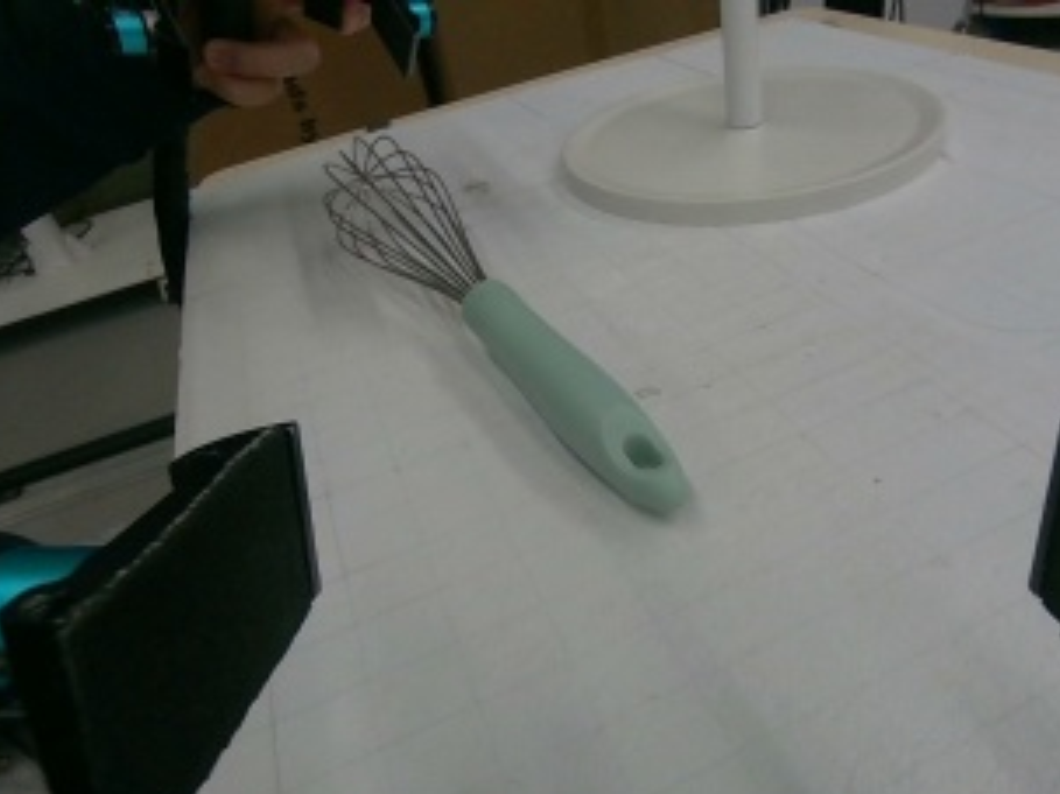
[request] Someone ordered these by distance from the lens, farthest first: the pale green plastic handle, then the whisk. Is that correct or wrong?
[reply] Wrong.
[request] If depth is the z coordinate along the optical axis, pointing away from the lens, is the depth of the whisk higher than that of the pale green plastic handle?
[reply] Yes.
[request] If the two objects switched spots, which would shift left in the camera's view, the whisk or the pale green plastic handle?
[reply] The pale green plastic handle.
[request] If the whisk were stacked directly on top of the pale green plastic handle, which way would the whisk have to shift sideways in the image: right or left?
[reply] Right.
